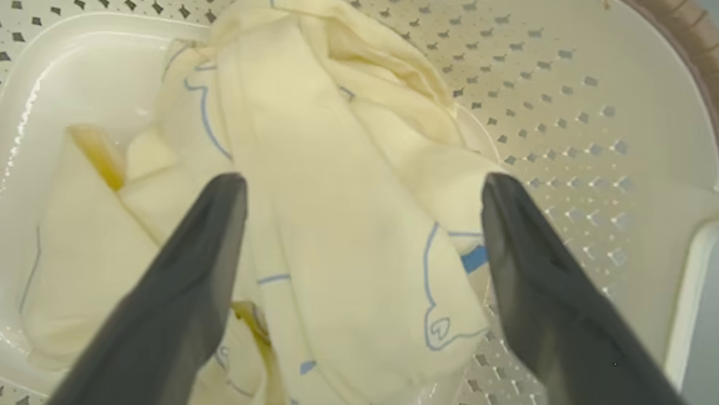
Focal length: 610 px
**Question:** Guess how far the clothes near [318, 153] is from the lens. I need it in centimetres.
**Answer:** 14.5 centimetres

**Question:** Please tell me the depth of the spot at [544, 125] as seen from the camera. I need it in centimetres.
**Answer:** 18.9 centimetres

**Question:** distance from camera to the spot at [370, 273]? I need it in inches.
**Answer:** 5.5 inches

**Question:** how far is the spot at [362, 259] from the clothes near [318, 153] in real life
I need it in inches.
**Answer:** 1.0 inches

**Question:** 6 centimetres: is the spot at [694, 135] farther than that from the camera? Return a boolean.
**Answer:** True

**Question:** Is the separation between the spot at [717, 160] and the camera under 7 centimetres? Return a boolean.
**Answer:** False

